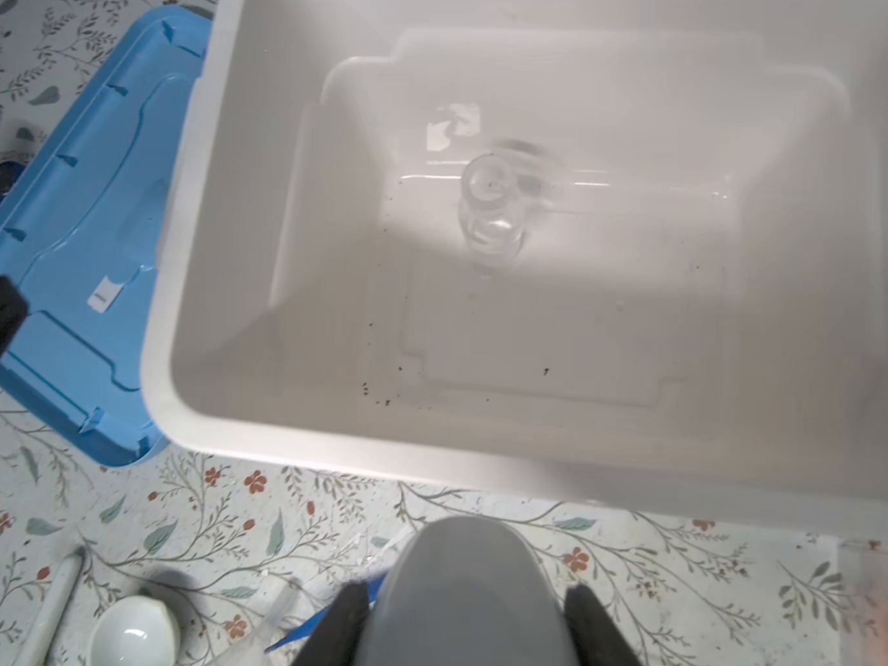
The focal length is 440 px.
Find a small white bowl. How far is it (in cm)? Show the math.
Position in the image: (135, 642)
Opposite edges: (90, 639), (175, 660)
Apparent size = √((175 − 90)² + (660 − 639)²) = 88 px
Real size ≈ 6.4 cm
Distance from the camera = focal length × real size / apparent size = 440 × 6.4 / 88 = 32.0 cm
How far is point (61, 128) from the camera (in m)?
0.385
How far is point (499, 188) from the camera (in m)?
0.265
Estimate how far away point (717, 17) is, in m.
0.217
